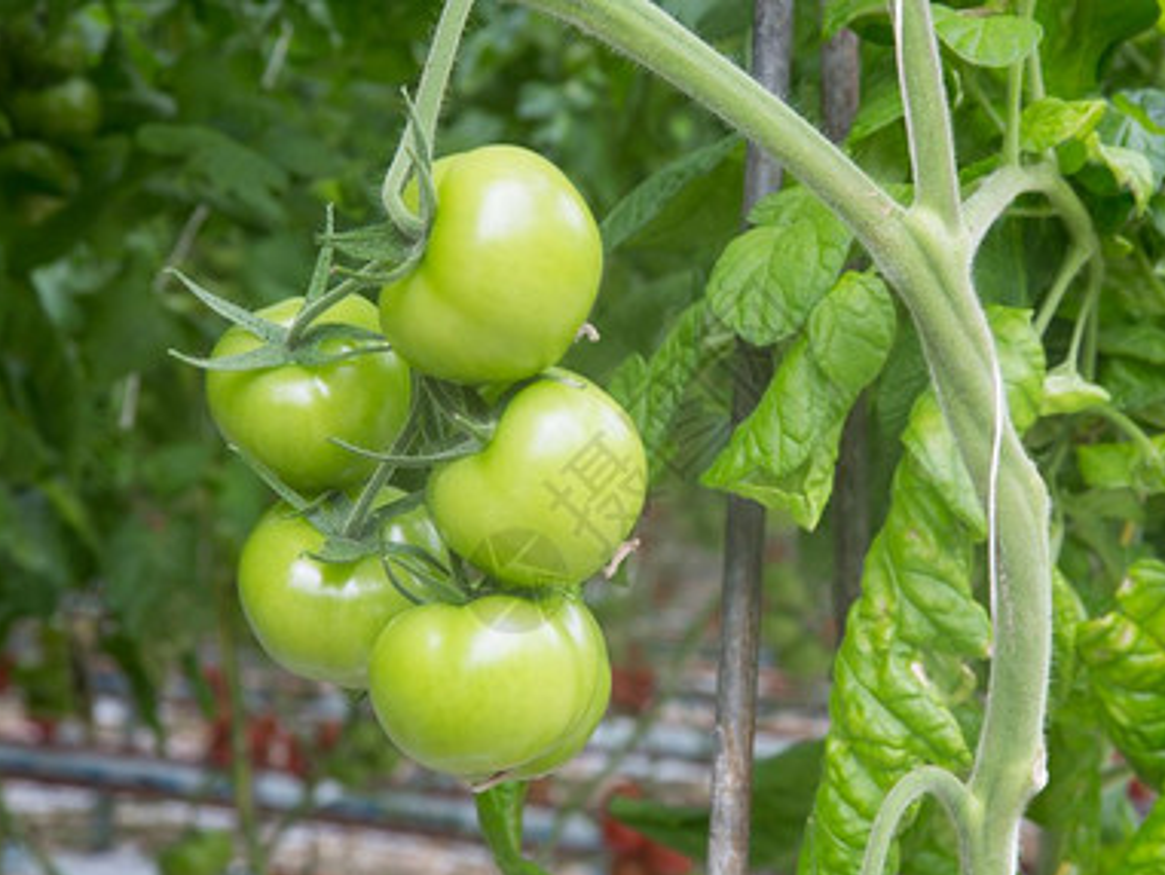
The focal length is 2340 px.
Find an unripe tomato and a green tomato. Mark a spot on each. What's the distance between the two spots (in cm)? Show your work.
Unripe tomato: at (496, 270), depth ≈ 64.5 cm
Green tomato: at (490, 683), depth ≈ 67.3 cm
Gap across the image ≈ 11.7 cm
Depth gap = 67.3 - 64.5 = 2.8 cm
Total distance = √(gap across the image² + depth gap²) = √(11.7² + 2.8²) = 12.0 cm
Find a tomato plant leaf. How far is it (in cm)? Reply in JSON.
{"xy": [808, 402], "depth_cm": 79.3}
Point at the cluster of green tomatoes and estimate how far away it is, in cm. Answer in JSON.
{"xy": [475, 509], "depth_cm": 66.4}
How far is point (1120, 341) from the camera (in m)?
0.924
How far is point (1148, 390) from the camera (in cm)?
92.8
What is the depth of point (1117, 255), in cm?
91.1
